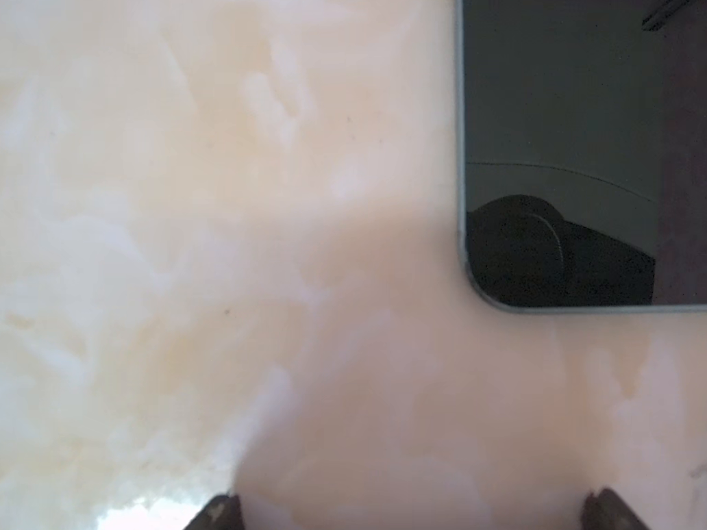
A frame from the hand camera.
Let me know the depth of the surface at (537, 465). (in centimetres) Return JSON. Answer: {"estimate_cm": 8.7}
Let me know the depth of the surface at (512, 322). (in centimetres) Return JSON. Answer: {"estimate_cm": 8.6}
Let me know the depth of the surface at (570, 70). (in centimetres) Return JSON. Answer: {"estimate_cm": 7.4}
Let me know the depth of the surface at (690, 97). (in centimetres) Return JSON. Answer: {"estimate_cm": 7.2}
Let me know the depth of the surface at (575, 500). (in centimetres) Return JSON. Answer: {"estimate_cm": 8.6}
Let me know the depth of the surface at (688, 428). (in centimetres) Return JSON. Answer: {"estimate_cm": 8.3}
